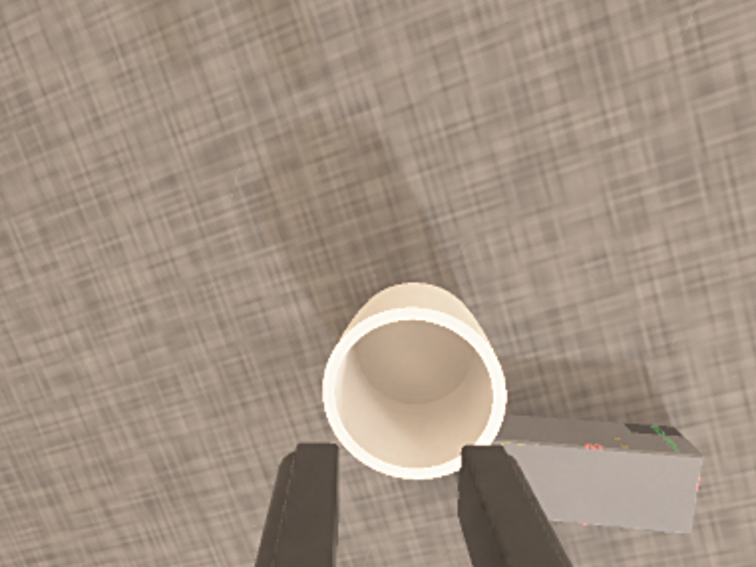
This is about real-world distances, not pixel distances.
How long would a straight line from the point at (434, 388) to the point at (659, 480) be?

about 8 cm

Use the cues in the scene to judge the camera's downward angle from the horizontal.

about 79 degrees

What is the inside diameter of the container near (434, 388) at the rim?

about 5 cm

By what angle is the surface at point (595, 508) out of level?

about 0 degrees

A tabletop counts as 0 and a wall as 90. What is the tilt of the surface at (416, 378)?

about 0 degrees

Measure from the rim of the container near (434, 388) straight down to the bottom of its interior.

about 5 cm

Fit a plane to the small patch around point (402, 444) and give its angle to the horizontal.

about 89 degrees

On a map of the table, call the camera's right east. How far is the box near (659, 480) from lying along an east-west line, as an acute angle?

about 2 degrees

